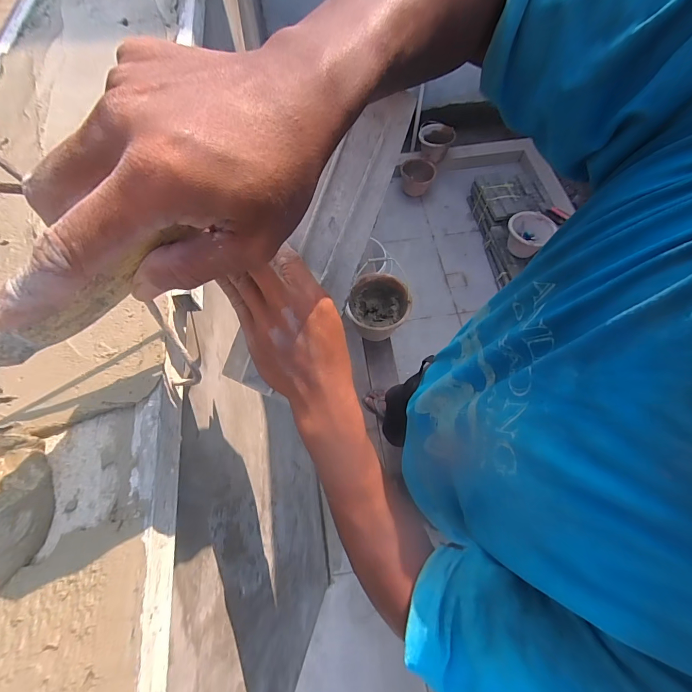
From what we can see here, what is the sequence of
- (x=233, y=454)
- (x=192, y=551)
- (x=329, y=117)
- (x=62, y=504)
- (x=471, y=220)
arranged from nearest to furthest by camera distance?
(x=329, y=117), (x=62, y=504), (x=192, y=551), (x=233, y=454), (x=471, y=220)

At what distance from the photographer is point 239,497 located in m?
0.44

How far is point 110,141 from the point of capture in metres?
0.13

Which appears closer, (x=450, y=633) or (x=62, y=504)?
(x=62, y=504)

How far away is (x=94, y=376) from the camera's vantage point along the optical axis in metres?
0.25

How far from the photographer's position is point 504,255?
1.95 m

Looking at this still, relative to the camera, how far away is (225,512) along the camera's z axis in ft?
1.25

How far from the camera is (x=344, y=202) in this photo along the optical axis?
0.29 m

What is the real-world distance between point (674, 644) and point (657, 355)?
0.13 meters

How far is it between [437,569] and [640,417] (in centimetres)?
19.3

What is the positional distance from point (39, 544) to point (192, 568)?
0.12 m

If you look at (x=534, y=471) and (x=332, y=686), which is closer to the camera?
(x=534, y=471)

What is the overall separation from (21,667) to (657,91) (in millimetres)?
460

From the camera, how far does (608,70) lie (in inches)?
8.13

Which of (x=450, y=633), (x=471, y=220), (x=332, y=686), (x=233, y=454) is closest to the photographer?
(x=450, y=633)

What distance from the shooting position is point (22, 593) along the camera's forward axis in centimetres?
19.2

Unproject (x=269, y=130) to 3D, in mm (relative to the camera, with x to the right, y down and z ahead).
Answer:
(-30, -86, 140)

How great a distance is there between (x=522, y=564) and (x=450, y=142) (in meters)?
2.39

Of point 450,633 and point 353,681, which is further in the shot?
point 353,681

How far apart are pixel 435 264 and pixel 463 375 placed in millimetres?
1805

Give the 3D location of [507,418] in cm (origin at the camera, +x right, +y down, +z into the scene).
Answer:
(11.8, 5.4, 25.7)

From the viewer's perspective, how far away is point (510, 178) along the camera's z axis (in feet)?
6.73

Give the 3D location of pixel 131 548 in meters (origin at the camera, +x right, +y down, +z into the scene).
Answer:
(-0.122, 0.115, 0.199)
